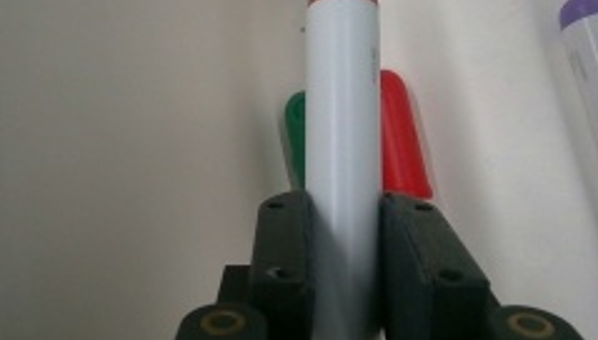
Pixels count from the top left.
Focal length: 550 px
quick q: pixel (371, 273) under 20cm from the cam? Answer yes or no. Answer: Yes
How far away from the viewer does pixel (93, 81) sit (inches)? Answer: Approx. 3.8in
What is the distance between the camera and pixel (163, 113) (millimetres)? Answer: Approx. 121mm
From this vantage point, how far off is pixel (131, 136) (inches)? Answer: Approx. 4.1in
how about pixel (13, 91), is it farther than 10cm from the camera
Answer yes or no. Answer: No
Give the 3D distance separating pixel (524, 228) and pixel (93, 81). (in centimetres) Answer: Approx. 14.3cm
